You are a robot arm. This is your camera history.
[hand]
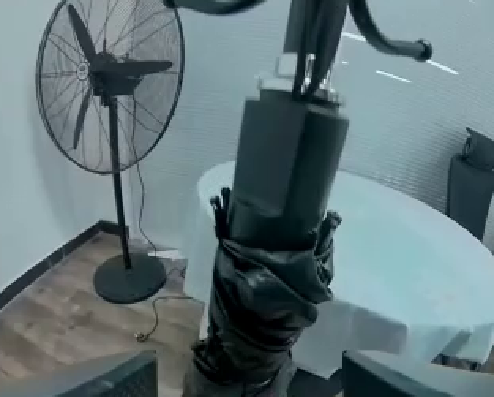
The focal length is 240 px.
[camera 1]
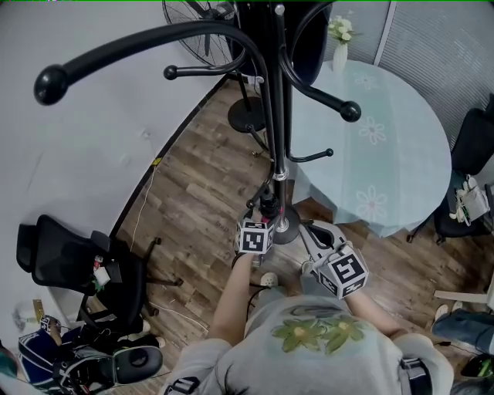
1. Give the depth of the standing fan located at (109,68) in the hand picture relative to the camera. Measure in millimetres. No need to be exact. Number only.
796
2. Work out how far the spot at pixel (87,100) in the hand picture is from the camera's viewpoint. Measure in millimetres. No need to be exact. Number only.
865
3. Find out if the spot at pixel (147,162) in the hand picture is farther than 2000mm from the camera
No.
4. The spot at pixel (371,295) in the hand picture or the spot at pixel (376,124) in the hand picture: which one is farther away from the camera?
spot at pixel (376,124) in the hand picture
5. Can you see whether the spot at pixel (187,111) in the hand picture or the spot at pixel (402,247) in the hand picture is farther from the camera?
spot at pixel (187,111) in the hand picture
